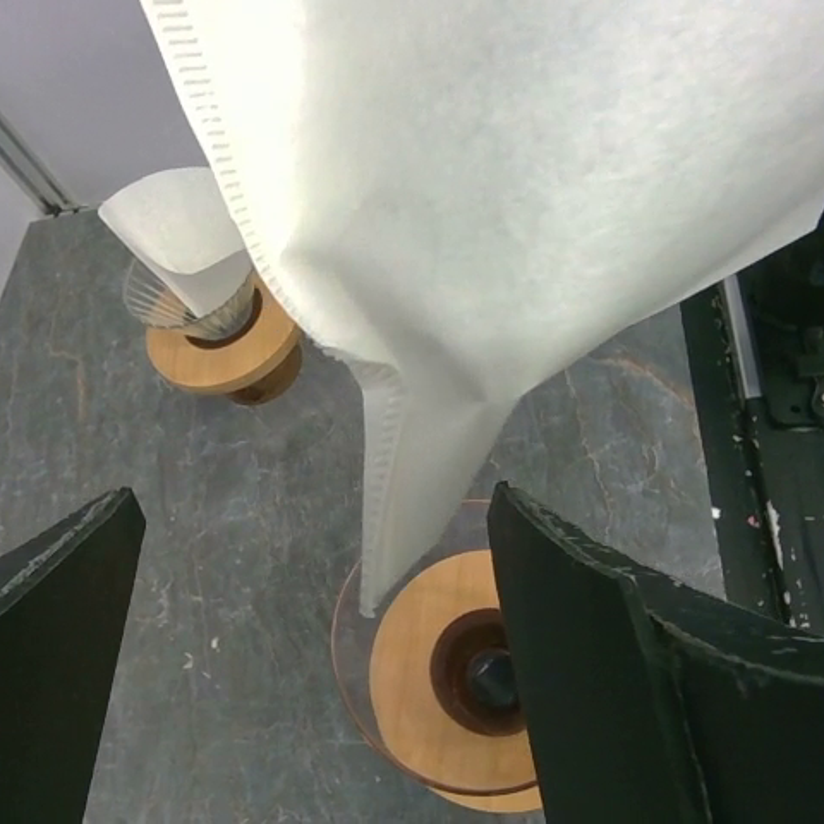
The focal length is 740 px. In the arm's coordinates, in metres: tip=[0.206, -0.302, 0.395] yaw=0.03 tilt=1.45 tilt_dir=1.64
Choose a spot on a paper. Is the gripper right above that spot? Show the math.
Paper: at (167, 215)
Where the gripper would land: (541, 756)
Offset right in the picture ≈ -0.149 m
Offset up in the picture ≈ 0.281 m
Picture right, in the arm's axes = (cos(yaw), sin(yaw)) = (cos(0.03), sin(0.03)) = (1.000, 0.030)
Picture up, in the arm's axes = (-sin(yaw), cos(yaw)) = (-0.030, 1.000)
Move = offset right · picture right + offset up · picture up = -0.149 · (1.000, 0.030) + 0.281 · (-0.030, 1.000) = (-0.157, 0.277) m
Goal = tip + move = (0.206, -0.302) + (-0.157, 0.277) = (0.049, -0.025) m
Distance to move = √((-0.157)² + 0.277²) = 0.318 m
Lined up (within 0.02 m)? 0.318 ≥ 0.02, so no
